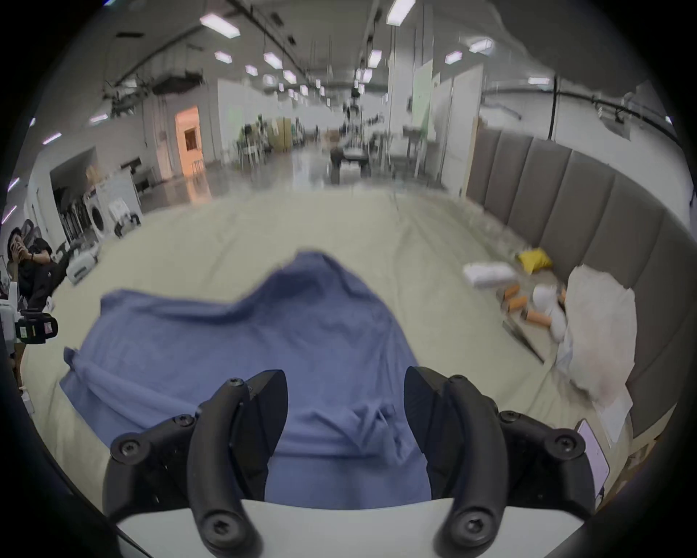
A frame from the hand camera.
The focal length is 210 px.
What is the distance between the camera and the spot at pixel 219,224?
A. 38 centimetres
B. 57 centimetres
B
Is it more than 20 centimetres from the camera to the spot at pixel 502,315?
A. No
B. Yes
B
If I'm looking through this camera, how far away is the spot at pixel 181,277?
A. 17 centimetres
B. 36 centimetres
B
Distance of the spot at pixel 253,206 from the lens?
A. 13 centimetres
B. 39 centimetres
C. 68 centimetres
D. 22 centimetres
C
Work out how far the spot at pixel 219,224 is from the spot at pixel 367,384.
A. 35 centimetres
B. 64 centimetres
B
